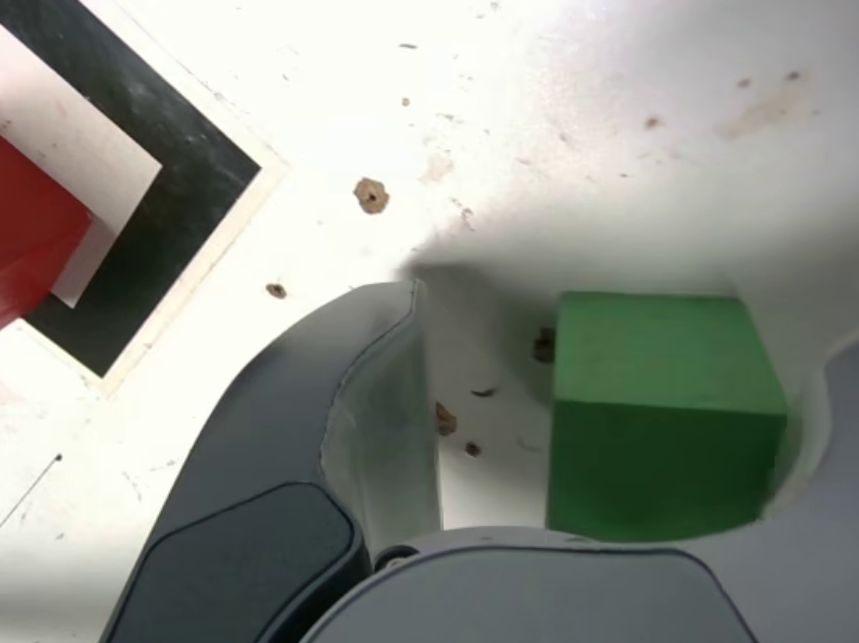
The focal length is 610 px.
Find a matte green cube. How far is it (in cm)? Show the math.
Location: (667, 422)
Edge pixels: (554, 415), (788, 421)
Size in pixels = √((788 − 554)² + (421 − 415)²) = 234 px
True size ≈ 3.9 cm
Distance from the camera = focal length × true size ÷ size in pixels = 610 × 3.9 ÷ 234 = 10.2 cm
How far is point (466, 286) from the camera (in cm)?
14.6
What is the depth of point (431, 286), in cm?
14.8
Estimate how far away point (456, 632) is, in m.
0.054
